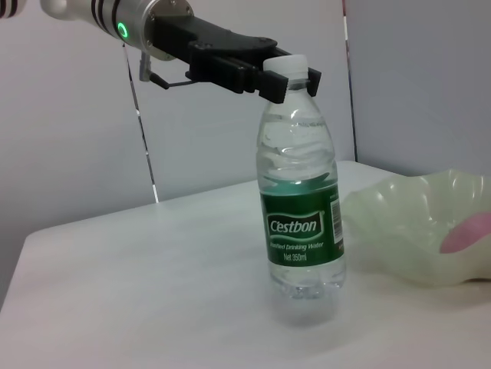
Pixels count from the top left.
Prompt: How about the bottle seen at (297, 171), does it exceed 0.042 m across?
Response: Yes

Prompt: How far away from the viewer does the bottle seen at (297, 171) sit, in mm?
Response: 342

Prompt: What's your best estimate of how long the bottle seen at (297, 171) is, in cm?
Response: 18.7

